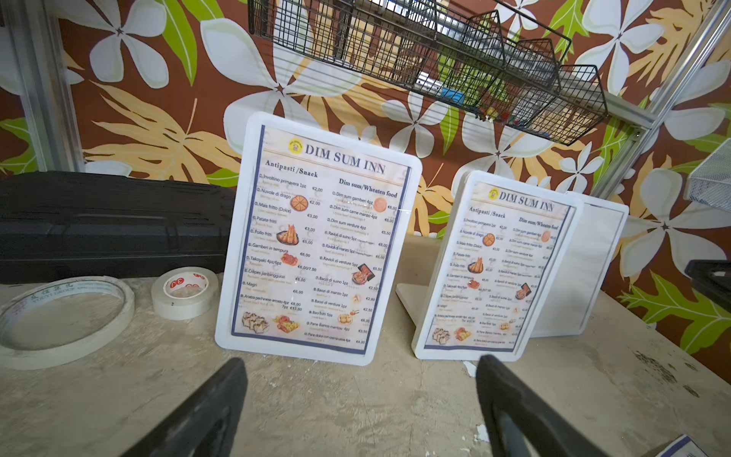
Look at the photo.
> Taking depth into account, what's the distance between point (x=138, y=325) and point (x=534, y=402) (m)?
~0.336 meters
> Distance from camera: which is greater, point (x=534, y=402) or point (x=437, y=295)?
I think point (x=437, y=295).
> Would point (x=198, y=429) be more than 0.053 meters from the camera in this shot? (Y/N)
Y
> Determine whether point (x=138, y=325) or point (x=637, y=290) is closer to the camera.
Point (x=138, y=325) is the nearer one.
